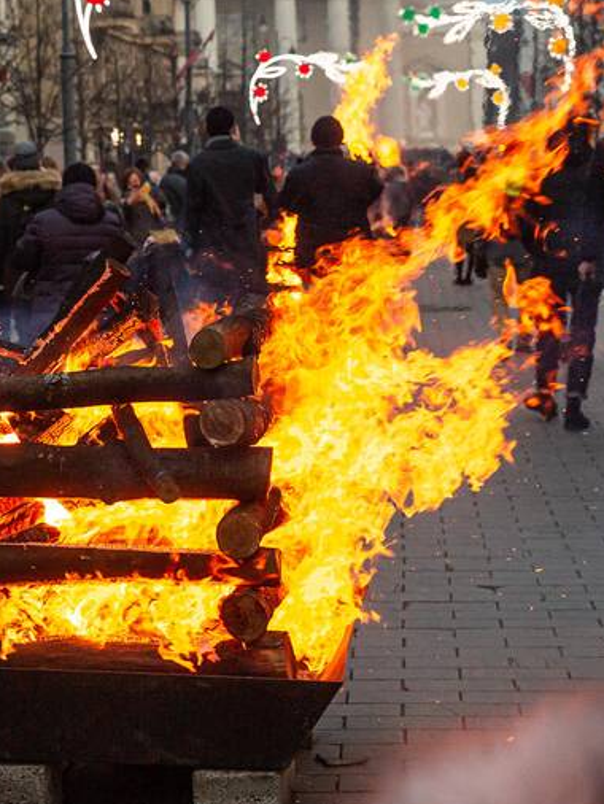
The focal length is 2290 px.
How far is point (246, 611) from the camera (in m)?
5.66
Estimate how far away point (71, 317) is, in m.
6.14
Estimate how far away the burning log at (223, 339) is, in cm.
569.9
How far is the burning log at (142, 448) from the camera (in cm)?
571.9
